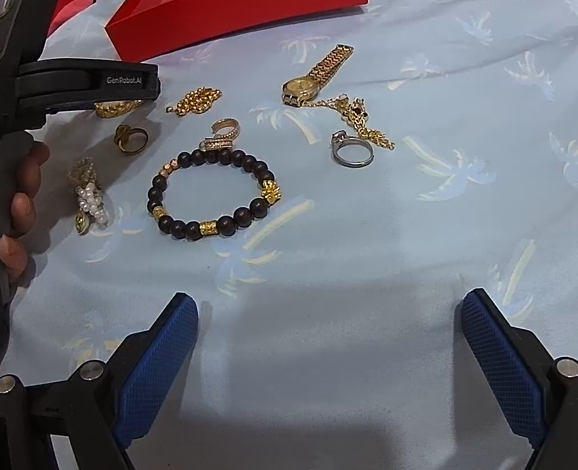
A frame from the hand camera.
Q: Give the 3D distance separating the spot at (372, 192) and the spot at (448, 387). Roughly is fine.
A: 90mm
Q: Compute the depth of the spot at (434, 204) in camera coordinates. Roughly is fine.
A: 144mm
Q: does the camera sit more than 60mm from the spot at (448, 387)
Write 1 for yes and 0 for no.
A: 1
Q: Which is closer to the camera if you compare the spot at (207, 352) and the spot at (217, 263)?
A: The spot at (207, 352)
